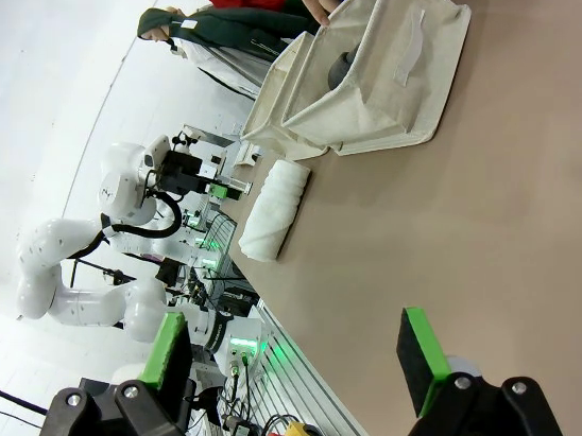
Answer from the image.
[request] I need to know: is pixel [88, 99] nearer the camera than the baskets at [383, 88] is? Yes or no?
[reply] No
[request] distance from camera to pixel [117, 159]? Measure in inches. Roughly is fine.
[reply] Approximately 31 in
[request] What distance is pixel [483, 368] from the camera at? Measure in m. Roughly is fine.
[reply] Approximately 0.26 m
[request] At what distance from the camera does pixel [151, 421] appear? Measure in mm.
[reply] Approximately 82 mm
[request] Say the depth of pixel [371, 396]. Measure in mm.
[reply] Approximately 367 mm
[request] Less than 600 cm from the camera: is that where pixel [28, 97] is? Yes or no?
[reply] Yes
